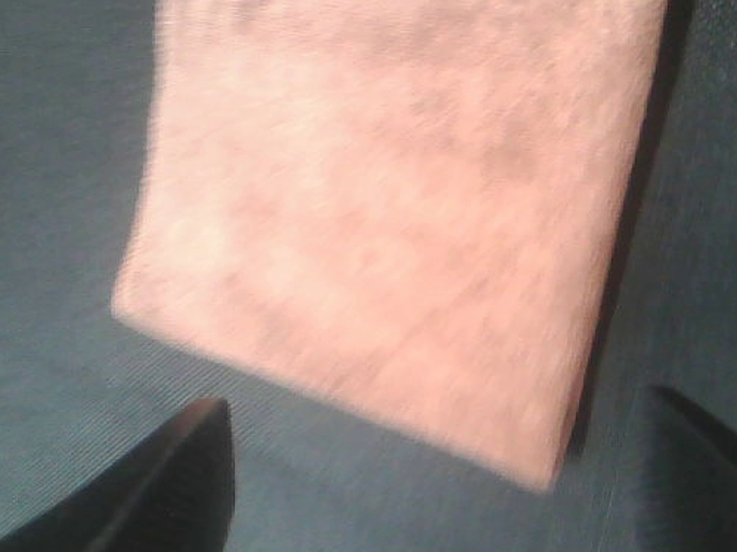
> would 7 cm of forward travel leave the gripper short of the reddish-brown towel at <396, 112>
Yes
